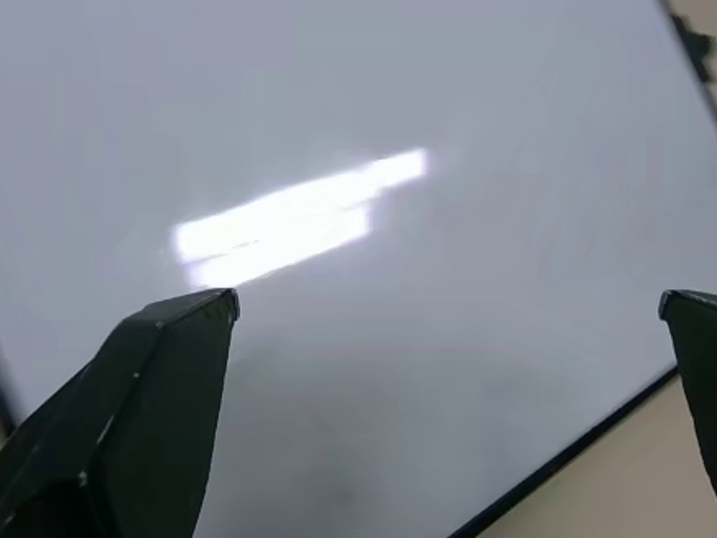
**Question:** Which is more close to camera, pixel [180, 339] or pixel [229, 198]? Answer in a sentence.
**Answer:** That would be pixel [180, 339].

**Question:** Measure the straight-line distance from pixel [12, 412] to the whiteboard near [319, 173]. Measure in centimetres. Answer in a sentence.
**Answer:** My estimate is 9.0 cm.

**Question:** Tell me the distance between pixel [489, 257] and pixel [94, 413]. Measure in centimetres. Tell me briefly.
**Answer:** Close to 14.4 cm.

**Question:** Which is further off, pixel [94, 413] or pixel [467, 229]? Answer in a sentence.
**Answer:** That's pixel [467, 229].

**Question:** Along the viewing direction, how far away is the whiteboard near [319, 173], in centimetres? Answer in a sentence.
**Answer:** The depth is 17.5 cm.

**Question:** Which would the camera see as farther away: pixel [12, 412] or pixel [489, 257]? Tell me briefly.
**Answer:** Looks like pixel [489, 257].

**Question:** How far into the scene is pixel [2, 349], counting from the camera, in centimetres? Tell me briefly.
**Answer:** Close to 13.7 cm.

